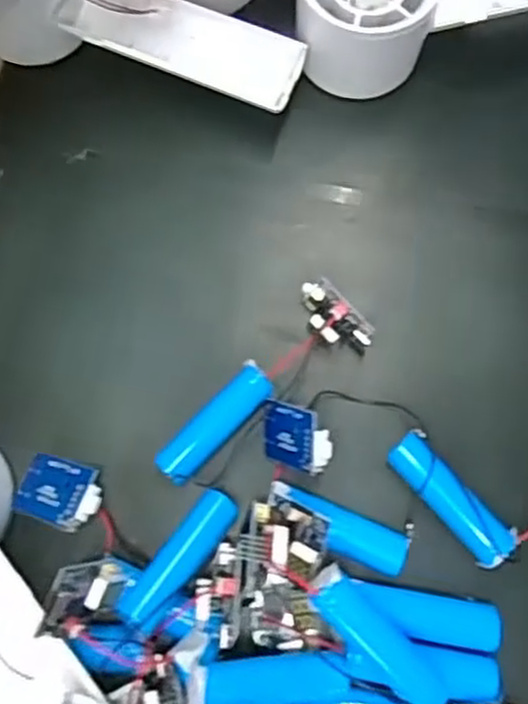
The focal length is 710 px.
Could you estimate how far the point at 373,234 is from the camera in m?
0.30

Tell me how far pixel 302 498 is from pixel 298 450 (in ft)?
0.06

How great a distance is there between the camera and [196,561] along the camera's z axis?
0.26 meters

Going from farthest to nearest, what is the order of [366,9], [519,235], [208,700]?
[519,235] → [366,9] → [208,700]

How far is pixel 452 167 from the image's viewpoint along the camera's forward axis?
0.30 m

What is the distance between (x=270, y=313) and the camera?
29.7 centimetres

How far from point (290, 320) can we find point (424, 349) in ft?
0.18

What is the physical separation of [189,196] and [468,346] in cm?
13.0

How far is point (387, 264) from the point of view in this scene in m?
0.30

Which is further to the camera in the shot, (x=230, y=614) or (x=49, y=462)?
(x=49, y=462)

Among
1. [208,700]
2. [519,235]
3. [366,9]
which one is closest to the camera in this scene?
[208,700]

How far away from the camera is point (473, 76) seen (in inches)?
12.20

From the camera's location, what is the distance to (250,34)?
11.13 inches

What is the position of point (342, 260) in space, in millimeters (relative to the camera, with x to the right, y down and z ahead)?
(32, -40, 295)

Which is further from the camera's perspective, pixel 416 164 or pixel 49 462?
pixel 416 164

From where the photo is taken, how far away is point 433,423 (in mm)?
285

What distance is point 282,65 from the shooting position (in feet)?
0.93

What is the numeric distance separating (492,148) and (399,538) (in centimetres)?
16.6

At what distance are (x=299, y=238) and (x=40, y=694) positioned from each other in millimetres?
180

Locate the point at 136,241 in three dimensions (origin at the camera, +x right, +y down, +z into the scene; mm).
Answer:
(-54, -49, 301)

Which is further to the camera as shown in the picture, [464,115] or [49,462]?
[464,115]

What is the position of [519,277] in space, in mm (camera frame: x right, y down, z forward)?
(104, -32, 294)
